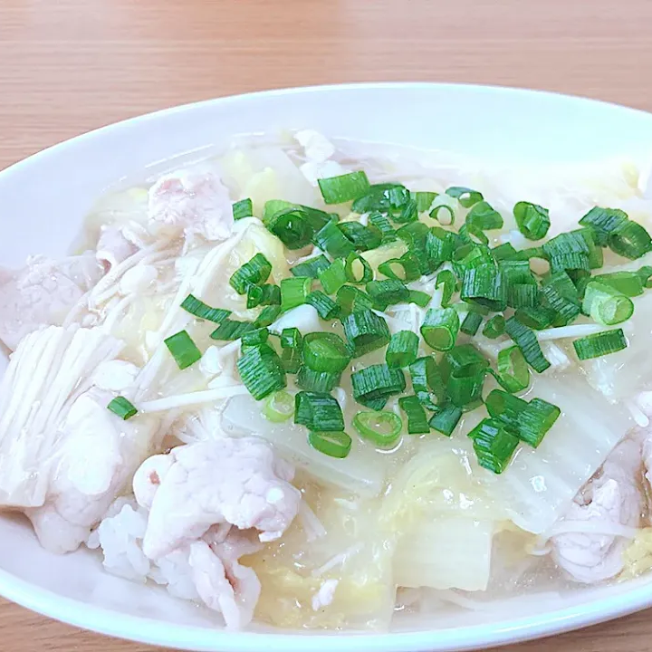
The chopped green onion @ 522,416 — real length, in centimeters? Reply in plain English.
A ruler laid along the chopped green onion @ 522,416 would read about 1.9 cm.

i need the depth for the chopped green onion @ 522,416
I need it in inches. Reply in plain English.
The estimated depth of the chopped green onion @ 522,416 from the camera is 11.4 in.

